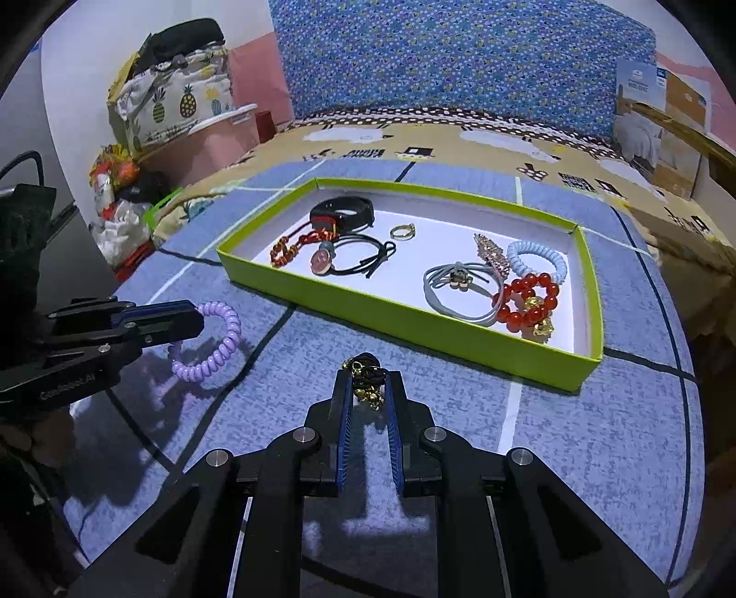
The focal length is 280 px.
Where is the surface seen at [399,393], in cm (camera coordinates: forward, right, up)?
(10.1, 1.2, -3.2)

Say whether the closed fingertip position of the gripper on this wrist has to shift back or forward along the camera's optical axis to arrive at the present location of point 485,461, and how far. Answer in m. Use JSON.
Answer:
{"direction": "back", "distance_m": 0.062}

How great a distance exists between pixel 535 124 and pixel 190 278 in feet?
4.67

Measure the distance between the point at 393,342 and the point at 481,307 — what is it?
6.6cm

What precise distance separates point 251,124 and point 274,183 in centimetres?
93.7

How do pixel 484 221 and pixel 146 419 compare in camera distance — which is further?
pixel 484 221

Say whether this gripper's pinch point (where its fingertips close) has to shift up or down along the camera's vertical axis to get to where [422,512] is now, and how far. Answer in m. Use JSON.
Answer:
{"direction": "down", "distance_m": 0.056}

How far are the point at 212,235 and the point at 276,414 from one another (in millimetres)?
255

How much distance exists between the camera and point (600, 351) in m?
0.11

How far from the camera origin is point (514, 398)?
13.5 cm

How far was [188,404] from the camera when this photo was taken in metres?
0.15

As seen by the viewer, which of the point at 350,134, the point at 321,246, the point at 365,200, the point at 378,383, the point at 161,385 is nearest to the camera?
the point at 378,383

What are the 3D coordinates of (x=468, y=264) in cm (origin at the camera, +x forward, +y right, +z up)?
(19.3, 7.4, 3.2)

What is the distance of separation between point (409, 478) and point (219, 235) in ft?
1.08

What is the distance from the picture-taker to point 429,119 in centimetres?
95.4

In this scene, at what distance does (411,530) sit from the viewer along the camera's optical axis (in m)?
0.10

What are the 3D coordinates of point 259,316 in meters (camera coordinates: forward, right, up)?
(0.197, -0.078, -0.006)

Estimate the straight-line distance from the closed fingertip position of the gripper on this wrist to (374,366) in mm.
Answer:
10

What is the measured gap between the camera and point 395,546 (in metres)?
0.09

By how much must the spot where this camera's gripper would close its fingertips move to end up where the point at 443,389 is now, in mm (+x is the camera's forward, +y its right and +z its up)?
(16, 41, -7)

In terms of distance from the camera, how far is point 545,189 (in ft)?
1.00

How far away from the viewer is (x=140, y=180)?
2.583ft

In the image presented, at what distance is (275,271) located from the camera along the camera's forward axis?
0.18m

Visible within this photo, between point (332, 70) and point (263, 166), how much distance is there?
888 mm

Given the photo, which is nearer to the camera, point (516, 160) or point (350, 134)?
point (516, 160)

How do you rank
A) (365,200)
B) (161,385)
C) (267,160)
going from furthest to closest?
1. (267,160)
2. (365,200)
3. (161,385)
